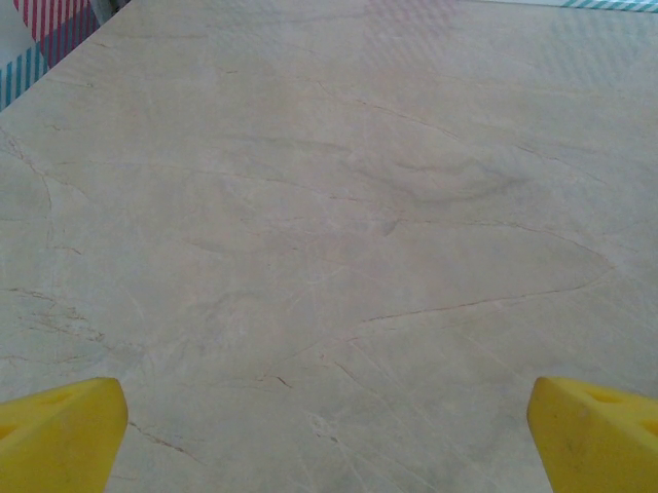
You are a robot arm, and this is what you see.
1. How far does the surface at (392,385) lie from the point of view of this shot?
Close to 149 millimeters.
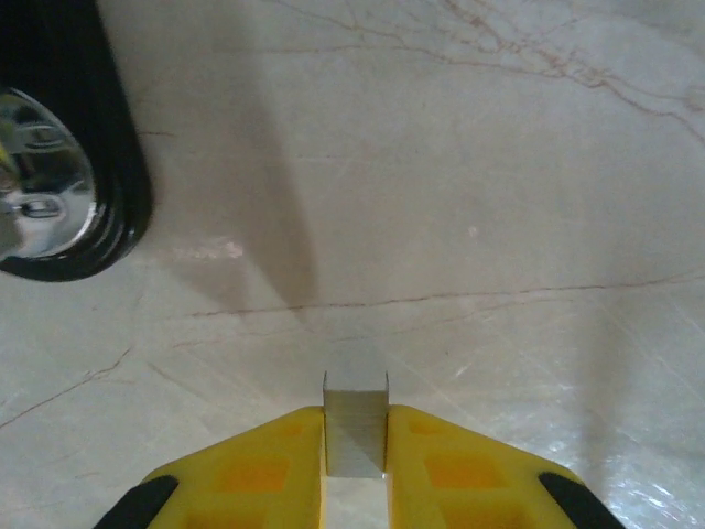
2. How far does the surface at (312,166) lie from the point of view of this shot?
Close to 76 millimeters.
